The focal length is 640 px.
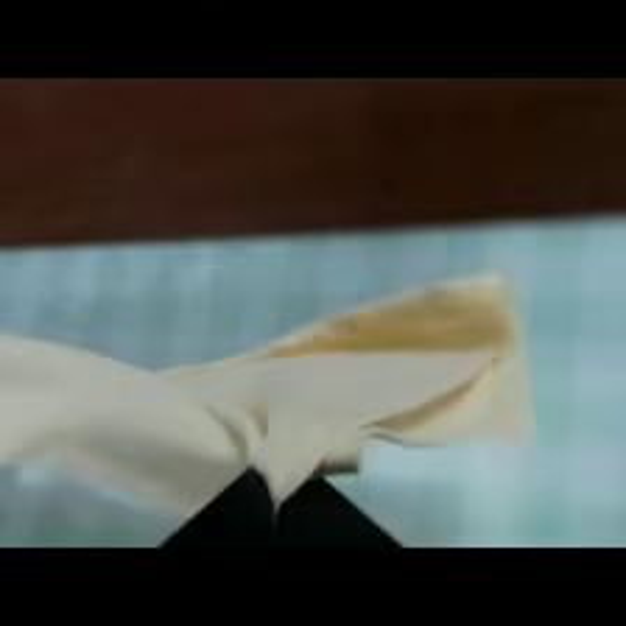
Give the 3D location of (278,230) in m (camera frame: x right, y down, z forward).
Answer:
(0.006, -0.119, 0.647)

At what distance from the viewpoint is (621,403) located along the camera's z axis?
49.9 centimetres

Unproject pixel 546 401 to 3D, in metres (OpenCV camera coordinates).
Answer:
(0.222, 0.043, 0.519)

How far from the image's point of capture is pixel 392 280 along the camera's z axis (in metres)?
0.582

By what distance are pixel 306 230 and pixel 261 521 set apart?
1.692 feet

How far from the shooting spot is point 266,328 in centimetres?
61.9

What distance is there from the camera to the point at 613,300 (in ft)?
1.678

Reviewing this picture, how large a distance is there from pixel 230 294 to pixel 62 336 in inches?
8.21

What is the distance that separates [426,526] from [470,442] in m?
0.079

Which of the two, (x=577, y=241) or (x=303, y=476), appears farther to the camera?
(x=577, y=241)

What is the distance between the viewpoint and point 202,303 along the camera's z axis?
2.135 feet

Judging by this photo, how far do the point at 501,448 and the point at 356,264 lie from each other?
0.208 meters

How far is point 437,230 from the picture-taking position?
0.589m

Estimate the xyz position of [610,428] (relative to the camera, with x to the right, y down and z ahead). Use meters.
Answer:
(0.263, 0.063, 0.499)

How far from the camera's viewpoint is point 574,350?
0.517m

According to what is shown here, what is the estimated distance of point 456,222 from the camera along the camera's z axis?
1.911 feet

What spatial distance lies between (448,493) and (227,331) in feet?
0.840

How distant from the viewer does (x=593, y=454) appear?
499 mm

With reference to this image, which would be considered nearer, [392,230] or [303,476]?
[303,476]

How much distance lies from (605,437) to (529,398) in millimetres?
61
